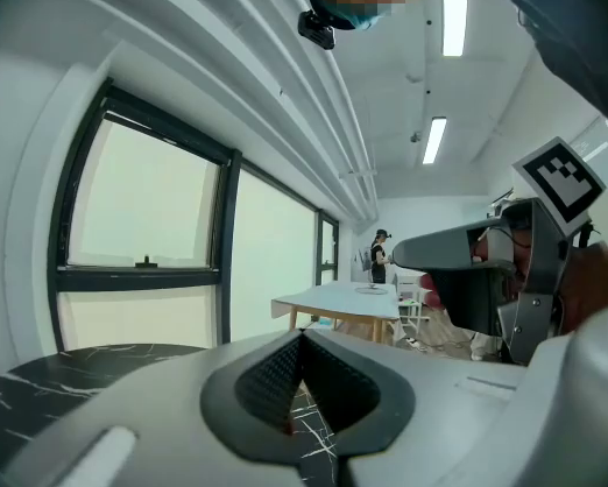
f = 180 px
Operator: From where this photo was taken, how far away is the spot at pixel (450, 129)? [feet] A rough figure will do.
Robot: About 7 feet
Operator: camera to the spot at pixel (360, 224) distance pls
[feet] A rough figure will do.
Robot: About 13 feet
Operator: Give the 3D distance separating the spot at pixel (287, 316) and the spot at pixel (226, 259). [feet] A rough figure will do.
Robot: About 4 feet
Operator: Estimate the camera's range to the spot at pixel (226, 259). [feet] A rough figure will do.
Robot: About 4 feet
